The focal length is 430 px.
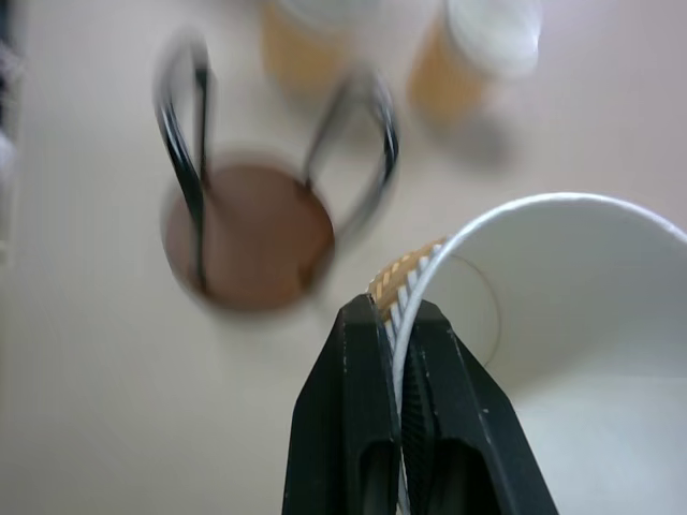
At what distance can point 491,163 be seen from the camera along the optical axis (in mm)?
356

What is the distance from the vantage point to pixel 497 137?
1.200 feet

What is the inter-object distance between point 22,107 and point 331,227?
201mm

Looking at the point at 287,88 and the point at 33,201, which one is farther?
the point at 287,88

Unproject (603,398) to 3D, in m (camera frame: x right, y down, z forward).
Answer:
(0.072, 0.038, 0.113)

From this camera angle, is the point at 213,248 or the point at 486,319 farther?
the point at 213,248

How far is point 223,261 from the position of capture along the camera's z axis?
25.3 cm

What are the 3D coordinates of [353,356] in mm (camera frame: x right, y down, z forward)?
(3, 15, 66)

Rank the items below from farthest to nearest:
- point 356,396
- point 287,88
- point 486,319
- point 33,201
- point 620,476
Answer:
point 287,88
point 33,201
point 486,319
point 620,476
point 356,396

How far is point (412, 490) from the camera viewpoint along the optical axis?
2.52 inches

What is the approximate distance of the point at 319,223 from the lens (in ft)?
0.92

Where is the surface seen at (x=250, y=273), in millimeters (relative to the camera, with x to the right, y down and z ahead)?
(-53, 9, 256)

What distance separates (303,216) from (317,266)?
35 mm

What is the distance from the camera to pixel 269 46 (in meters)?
0.27

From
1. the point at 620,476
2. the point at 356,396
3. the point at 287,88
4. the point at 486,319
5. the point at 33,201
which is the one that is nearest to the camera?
the point at 356,396

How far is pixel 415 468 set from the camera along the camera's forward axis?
0.206 feet

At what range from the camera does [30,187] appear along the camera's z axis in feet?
0.78

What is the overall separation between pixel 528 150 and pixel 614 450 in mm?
320

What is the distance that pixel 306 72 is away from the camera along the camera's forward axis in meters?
0.28

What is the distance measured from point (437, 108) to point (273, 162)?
0.14 meters

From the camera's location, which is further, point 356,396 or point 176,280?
point 176,280

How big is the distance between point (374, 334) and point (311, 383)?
13 millimetres
